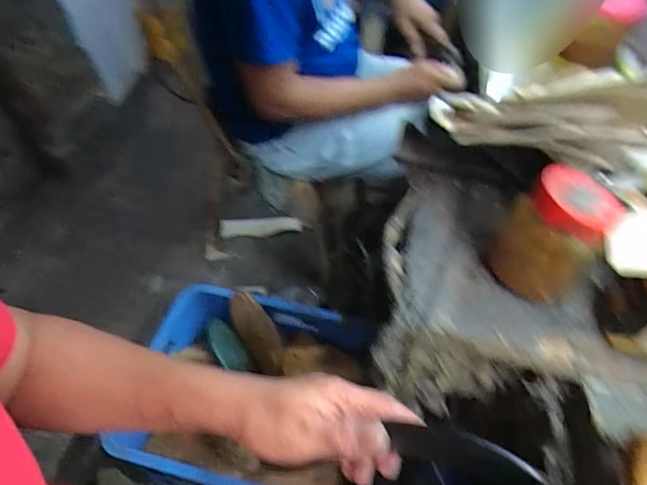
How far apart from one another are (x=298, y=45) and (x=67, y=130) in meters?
1.01

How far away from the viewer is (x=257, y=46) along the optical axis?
0.85 m

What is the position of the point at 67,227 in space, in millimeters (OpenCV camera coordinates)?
(-834, -51, 1379)

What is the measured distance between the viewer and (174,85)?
91.1cm

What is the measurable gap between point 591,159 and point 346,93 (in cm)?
47.1

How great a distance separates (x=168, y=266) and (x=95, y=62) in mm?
847

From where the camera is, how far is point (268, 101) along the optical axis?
0.77m

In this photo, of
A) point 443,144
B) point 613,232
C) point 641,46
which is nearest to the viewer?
point 613,232

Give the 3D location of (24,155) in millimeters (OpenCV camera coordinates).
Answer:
(-951, -278, 1349)

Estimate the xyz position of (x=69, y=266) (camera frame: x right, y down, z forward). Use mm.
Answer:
(-797, 76, 1325)

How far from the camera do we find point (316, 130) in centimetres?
82.5

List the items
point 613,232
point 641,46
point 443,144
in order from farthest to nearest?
point 641,46
point 443,144
point 613,232

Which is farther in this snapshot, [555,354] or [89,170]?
[89,170]

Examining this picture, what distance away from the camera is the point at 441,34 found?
1.00 meters

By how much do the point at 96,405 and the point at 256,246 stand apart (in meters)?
0.99

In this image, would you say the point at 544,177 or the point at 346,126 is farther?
the point at 346,126

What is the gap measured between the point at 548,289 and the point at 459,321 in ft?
0.29

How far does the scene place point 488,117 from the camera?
0.47 metres

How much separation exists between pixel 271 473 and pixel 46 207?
112.0 centimetres

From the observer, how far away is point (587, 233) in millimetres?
344

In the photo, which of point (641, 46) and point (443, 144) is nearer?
point (443, 144)

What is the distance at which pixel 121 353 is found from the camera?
375 mm

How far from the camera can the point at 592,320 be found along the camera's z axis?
1.334ft
